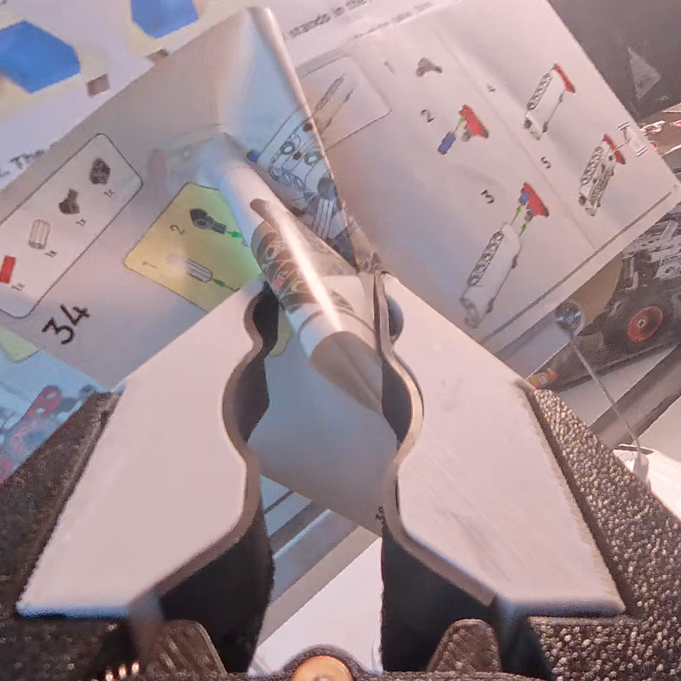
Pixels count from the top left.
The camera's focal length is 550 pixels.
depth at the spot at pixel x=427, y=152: 20.9 cm
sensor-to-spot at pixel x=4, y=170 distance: 17.9 cm
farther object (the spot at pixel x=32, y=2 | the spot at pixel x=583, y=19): the spot at pixel x=583, y=19
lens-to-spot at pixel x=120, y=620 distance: 6.2 cm
